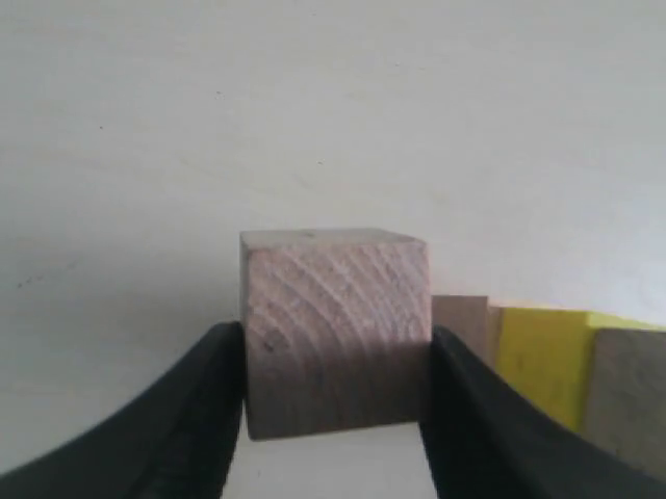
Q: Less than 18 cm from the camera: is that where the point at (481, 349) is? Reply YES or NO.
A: NO
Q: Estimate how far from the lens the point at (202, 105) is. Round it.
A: The camera is 31 cm from the point at (202, 105).
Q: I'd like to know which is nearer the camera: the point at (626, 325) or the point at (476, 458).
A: Should be the point at (476, 458).
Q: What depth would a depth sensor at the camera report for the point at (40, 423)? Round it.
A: It's roughly 27 cm from the lens.
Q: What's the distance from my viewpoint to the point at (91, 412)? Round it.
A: The point at (91, 412) sits about 28 cm away.
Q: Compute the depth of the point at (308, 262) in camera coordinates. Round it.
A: Depth: 11 cm.
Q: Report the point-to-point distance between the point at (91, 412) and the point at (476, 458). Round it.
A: Around 26 cm, point to point.
